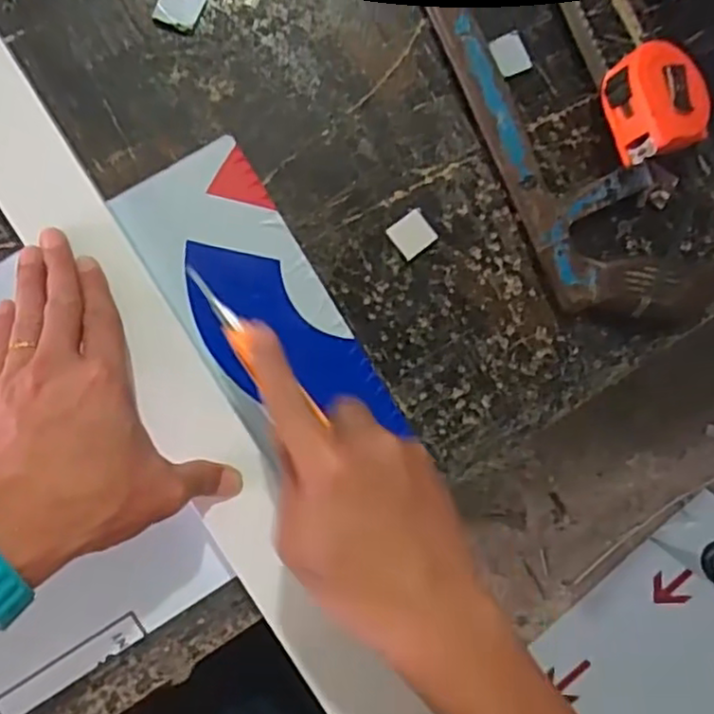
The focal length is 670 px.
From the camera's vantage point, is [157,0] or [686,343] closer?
[157,0]

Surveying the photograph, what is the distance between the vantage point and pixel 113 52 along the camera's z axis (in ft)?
1.394

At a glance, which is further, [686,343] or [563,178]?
[686,343]

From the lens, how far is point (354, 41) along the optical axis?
44.8 cm

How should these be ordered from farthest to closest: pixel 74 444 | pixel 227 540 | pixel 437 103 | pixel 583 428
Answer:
pixel 583 428 > pixel 437 103 > pixel 227 540 > pixel 74 444

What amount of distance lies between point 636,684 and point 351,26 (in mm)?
1166

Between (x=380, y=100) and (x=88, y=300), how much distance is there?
229mm

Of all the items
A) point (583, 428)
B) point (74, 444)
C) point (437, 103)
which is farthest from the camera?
point (583, 428)

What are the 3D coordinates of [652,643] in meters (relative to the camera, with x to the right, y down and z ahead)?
(0.530, 0.513, 1.205)

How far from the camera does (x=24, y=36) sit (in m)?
0.418

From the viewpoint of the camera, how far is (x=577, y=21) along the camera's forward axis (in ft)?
1.513

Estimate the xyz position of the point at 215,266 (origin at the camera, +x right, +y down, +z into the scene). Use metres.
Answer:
(-0.091, -0.058, 0.433)

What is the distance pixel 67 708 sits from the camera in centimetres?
42.4

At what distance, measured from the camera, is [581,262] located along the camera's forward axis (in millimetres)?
465

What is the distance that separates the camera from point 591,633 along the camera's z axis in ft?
4.185

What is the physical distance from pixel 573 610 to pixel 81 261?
1.250m

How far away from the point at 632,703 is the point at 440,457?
961mm

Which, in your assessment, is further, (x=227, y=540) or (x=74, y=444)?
(x=227, y=540)

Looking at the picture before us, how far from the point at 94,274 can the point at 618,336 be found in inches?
13.78

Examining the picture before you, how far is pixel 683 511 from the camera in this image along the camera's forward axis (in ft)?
4.479

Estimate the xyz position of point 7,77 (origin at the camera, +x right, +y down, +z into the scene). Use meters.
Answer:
(-0.200, -0.160, 0.386)

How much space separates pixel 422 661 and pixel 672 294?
29.7 centimetres

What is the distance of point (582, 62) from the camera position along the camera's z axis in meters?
0.467
